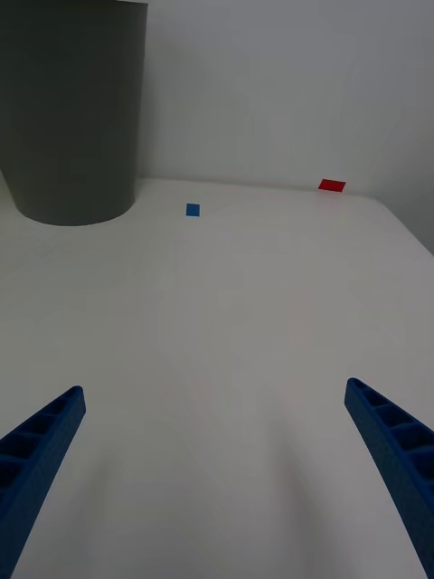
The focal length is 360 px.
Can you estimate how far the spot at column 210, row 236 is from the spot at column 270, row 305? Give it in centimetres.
14.3 cm
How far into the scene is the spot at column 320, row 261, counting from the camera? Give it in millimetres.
429 mm
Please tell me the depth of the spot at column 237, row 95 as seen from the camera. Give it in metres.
0.502 m
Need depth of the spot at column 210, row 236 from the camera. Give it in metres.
0.454 m
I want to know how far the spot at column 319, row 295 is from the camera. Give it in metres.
0.376 m
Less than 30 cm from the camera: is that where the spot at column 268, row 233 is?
no
